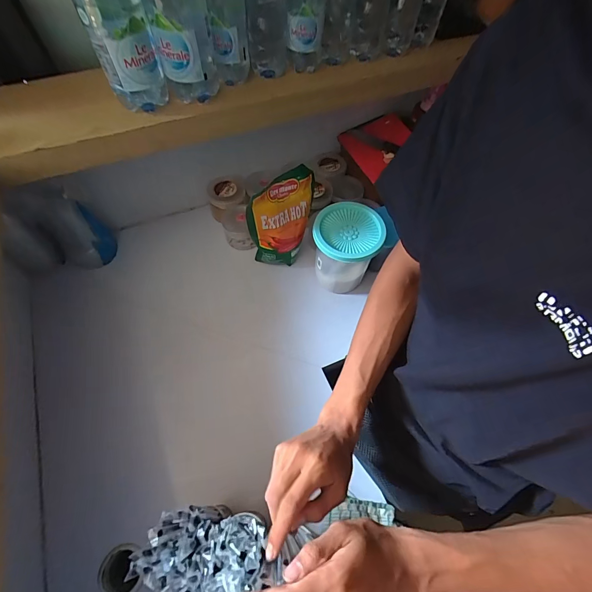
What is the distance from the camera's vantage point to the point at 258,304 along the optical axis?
0.731 metres

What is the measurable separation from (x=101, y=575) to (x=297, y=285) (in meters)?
0.580

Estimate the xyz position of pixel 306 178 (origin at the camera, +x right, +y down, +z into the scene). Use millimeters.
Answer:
(19, -211, 589)

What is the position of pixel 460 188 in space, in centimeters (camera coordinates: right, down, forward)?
(14.3, -9.3, 28.5)

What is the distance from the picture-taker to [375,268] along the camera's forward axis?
2.436ft

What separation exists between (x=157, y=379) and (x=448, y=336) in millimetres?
568

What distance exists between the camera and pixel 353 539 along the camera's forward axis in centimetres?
28.9

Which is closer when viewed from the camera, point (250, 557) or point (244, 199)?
point (250, 557)

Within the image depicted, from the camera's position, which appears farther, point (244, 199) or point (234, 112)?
point (244, 199)

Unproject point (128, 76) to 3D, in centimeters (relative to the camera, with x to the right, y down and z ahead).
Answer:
(-24.0, -31.4, 46.9)

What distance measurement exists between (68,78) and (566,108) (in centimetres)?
67.1

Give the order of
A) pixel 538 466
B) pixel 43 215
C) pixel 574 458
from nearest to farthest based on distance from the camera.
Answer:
pixel 574 458 → pixel 538 466 → pixel 43 215

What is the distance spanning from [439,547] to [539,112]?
36.7 centimetres

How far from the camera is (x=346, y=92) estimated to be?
24.57 inches

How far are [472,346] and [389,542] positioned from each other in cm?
19.9

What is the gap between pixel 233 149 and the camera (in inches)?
25.83

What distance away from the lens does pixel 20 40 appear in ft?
1.711

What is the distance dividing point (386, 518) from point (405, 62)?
0.822 meters

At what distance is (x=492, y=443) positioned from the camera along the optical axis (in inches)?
12.87

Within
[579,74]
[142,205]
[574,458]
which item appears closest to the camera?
[579,74]

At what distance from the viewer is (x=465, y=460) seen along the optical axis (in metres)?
0.389

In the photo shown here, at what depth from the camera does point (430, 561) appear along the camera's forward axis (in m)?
0.297

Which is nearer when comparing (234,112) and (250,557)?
(250,557)
